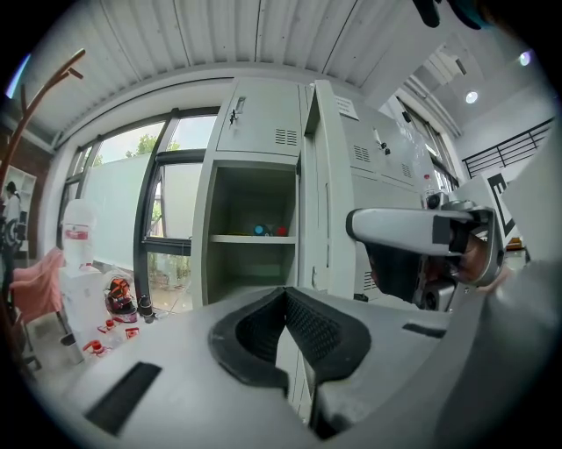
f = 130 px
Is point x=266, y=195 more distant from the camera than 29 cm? Yes.
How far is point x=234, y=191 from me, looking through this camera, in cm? Somewhere near 59.7 cm.
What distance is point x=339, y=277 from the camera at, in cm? About 11.8 cm.
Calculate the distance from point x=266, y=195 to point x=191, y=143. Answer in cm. approx 120.5 cm
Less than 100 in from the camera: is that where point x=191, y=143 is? Yes.
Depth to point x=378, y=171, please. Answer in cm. About 42.1 cm.
